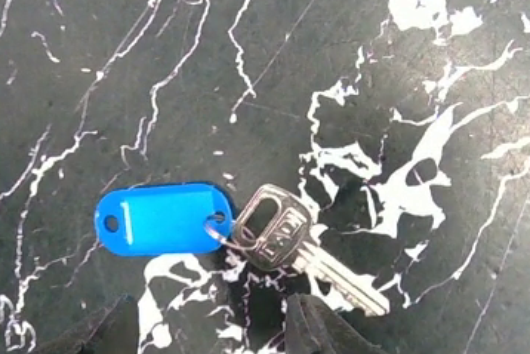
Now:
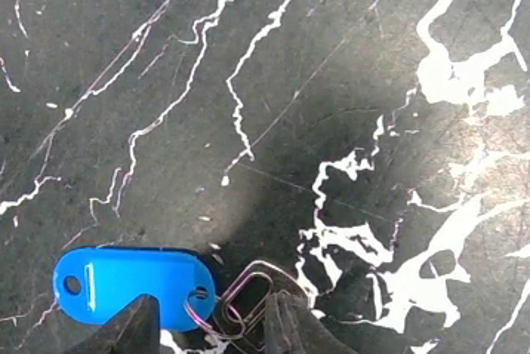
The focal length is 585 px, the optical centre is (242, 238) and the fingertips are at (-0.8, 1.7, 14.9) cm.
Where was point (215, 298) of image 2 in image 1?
[231, 221]
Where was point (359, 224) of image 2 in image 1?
[349, 143]
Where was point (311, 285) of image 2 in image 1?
[313, 202]
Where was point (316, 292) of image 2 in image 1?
[317, 208]
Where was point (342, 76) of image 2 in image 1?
[325, 16]
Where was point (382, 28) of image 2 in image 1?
out of view
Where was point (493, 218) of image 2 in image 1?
[466, 125]
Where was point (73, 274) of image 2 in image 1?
[111, 214]
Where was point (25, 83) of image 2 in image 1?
[63, 54]
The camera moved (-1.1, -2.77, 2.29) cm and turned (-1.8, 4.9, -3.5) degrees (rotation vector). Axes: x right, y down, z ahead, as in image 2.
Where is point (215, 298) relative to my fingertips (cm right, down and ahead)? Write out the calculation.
Same point in image 1: (231, 221)
Lens distortion: small
Without the rotation = (231, 221) rotated by (1.8, -4.9, 3.5) degrees = (182, 200)
Shift in y = 200 − 298 = -98 px
Pixels from centre = 200 − 238 = -38 px
Depth = (focal length × move down − pixels from centre × move ahead) / shift = (585 × (-2.77) − (-38) × 2.29) / (-98) = (-1620.45 − (-87.02)) / (-98) = -1533.43 / (-98) = 15.6 cm
Right of the camera = (x − centre x) × depth / focal length = (215 − 242) × 15.6 / 585 = -0.7 cm
Down from the camera = (y − centre y) × depth / focal length = (298 − 238) × 15.6 / 585 = 1.6 cm
Offset = (right, down, depth) − fingertips = (-0.7, 1.6, 15.6) − (-0.8, 1.7, 14.9) = (0.1, -0.1, 0.7) cm
Is that point where the fingertips would close? yes
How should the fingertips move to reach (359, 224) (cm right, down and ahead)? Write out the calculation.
Same point in image 1: (349, 143)
Lens distortion: small
Without the rotation = (349, 143) rotated by (1.8, -4.9, 3.5) degrees = (305, 130)
Shift in y = 130 − 224 = -94 px
Pixels from centre = 130 − 238 = -108 px
Depth = (focal length × move down − pixels from centre × move ahead) / shift = (585 × (-2.77) − (-108) × 2.29) / (-94) = (-1620.45 − (-247.32)) / (-94) = -1373.13 / (-94) = 14.6 cm
Right of the camera = (x − centre x) × depth / focal length = (359 − 242) × 14.6 / 585 = 2.9 cm
Down from the camera = (y − centre y) × depth / focal length = (224 − 238) × 14.6 / 585 = -0.3 cm
Offset = (right, down, depth) − fingertips = (2.9, -0.3, 14.6) − (-0.8, 1.7, 14.9) = (3.7, -2.0, -0.3) cm
Is that point where the fingertips would close? maybe
